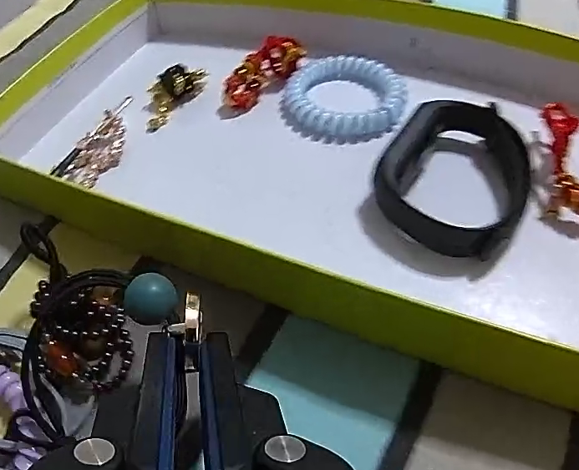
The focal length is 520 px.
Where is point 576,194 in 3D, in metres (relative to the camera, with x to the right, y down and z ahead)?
(0.106, -0.013, 0.166)

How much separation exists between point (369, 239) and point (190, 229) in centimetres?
6.3

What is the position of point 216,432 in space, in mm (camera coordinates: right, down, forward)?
(-12, 35, 86)

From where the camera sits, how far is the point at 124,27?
0.860 feet

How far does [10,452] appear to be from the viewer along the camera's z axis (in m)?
0.13

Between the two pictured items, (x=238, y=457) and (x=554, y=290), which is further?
(x=554, y=290)

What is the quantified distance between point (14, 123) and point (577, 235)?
0.24 m

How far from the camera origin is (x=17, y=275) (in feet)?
0.58

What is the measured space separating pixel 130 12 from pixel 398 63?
0.15m

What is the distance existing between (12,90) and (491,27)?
0.736 feet

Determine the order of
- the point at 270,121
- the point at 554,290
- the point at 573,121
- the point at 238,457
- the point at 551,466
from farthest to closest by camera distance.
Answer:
the point at 270,121
the point at 573,121
the point at 554,290
the point at 551,466
the point at 238,457

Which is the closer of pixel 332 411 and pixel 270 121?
pixel 332 411

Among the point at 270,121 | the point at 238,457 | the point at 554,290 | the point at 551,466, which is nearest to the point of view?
the point at 238,457

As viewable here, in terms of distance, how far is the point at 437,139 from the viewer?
202 mm

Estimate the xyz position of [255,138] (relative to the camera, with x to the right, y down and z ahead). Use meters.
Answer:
(-0.014, -0.040, 0.211)

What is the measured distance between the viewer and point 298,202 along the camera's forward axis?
18.7 centimetres

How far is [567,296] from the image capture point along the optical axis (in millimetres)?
153

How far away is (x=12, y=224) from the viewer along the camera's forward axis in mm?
195

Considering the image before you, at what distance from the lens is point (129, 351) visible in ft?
0.49

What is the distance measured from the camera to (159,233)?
15.6 centimetres

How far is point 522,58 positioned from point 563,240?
0.09 m

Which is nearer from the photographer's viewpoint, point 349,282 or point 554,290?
point 349,282

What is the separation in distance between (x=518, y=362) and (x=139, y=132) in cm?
18.1
